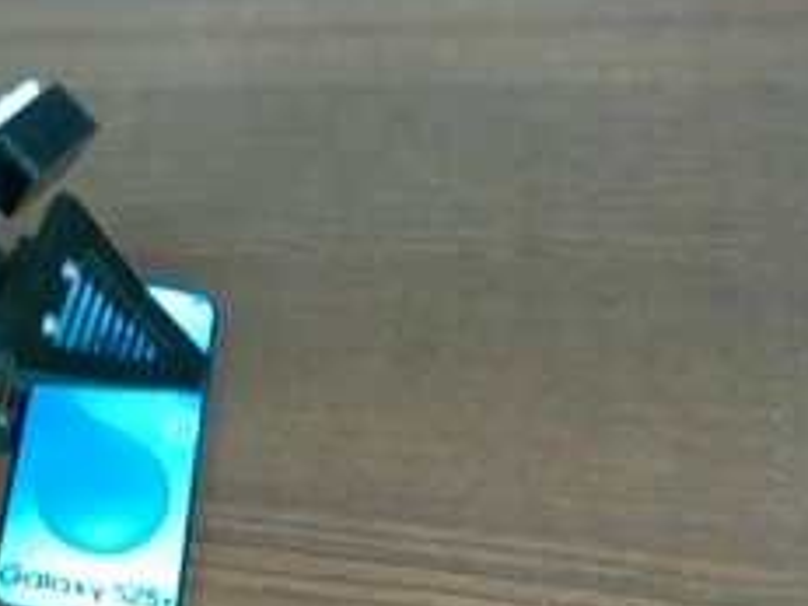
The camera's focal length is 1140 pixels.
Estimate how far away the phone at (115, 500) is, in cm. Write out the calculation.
Real size ≈ 7.8 cm
Opposite edges: (10, 487), (190, 510)
Size in pixels = sqrt((190 - 10)^2 + (510 - 487)^2) = 181 px
Depth = focal length * real size / size in pixels = 1140 * 7.8 / 181 = 49.1 cm
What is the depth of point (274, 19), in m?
0.603
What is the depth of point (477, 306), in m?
0.504
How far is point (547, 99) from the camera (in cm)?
55.0
